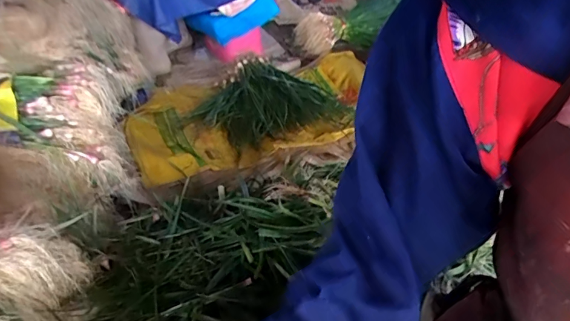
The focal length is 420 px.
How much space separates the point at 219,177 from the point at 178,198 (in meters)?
0.278

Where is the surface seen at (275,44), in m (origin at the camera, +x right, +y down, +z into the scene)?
(-0.051, -0.625, 2.281)

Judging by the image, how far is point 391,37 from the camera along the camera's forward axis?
0.858 ft

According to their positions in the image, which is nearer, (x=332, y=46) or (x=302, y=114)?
(x=302, y=114)

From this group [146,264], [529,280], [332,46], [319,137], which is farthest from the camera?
[332,46]

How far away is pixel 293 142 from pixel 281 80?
30.5cm

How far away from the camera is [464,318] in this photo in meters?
0.360

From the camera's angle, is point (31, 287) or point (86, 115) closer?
point (31, 287)

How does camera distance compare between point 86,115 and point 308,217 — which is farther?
point 86,115

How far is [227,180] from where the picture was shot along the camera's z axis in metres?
1.086

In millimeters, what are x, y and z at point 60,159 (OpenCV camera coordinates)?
(-404, -2, 760)

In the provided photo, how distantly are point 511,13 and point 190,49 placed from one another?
1.907m

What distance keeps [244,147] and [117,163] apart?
1.403 ft

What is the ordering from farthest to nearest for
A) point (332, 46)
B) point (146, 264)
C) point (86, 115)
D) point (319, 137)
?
point (332, 46) > point (319, 137) > point (86, 115) > point (146, 264)

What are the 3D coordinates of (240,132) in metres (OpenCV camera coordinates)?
(-0.133, -0.082, 1.265)

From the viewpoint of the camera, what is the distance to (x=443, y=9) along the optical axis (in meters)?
0.214

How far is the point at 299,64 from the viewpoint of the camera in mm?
1881

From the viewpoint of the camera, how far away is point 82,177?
81.2cm

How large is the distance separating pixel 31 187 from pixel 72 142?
104 millimetres

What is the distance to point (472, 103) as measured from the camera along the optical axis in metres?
0.224

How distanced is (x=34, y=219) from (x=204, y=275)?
0.272 meters

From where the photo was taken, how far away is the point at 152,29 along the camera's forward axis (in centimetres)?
157.2

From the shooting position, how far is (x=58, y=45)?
824 millimetres
